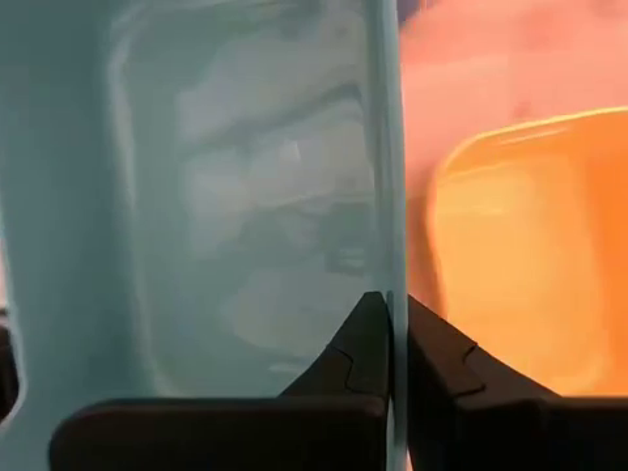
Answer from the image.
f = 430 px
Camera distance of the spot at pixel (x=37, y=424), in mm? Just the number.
172
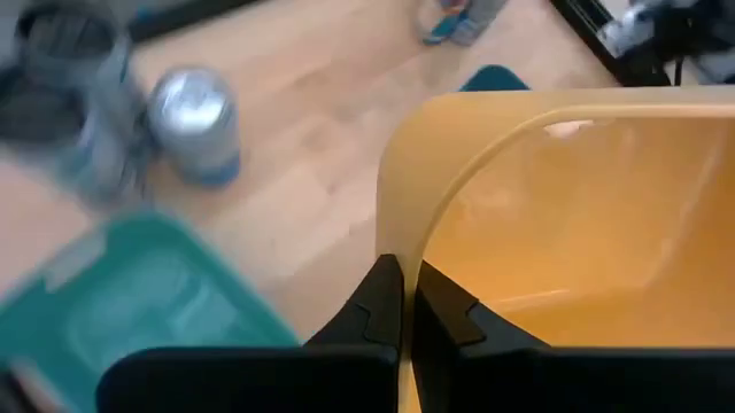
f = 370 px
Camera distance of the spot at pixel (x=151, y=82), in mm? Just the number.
399
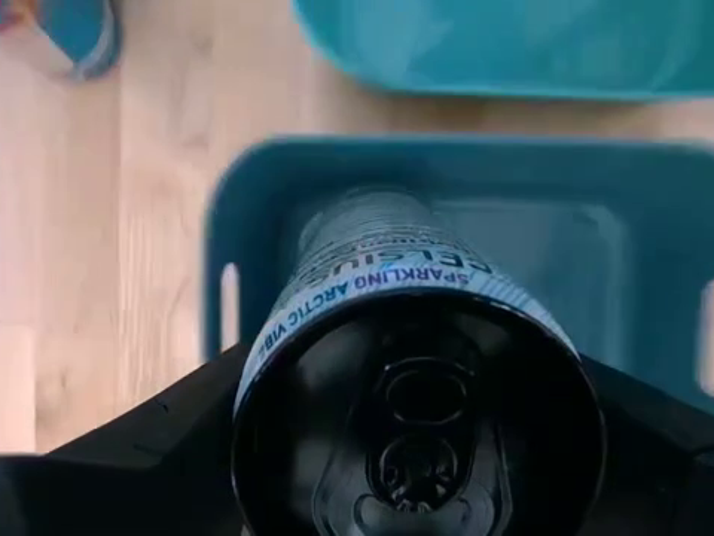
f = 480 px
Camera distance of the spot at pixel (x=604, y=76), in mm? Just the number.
242
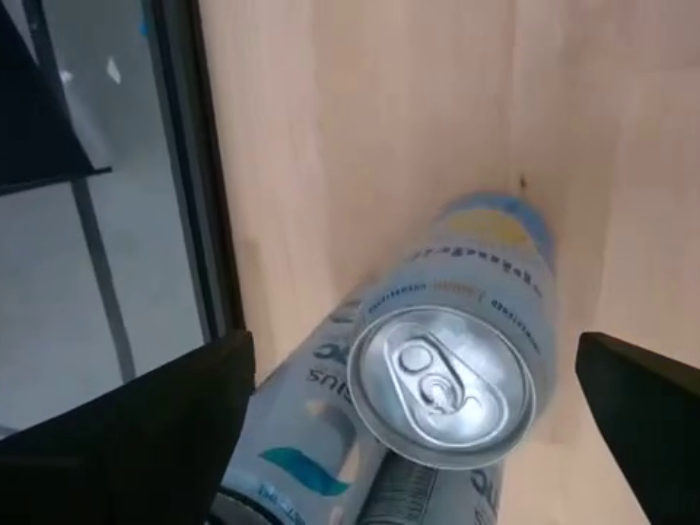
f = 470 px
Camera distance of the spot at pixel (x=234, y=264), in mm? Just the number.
298
